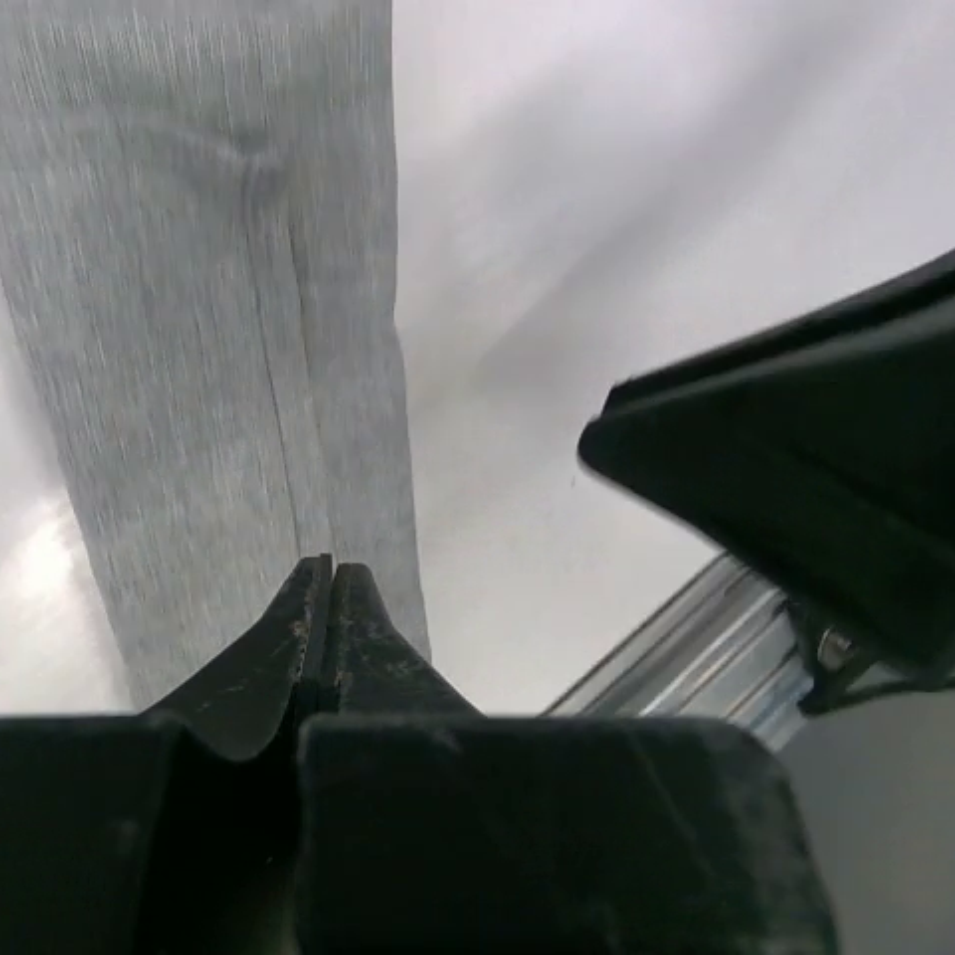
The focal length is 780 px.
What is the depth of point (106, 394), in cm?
19.8
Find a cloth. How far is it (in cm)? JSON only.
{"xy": [201, 339], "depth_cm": 20.5}
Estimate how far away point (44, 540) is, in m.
0.20
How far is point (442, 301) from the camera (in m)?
0.23
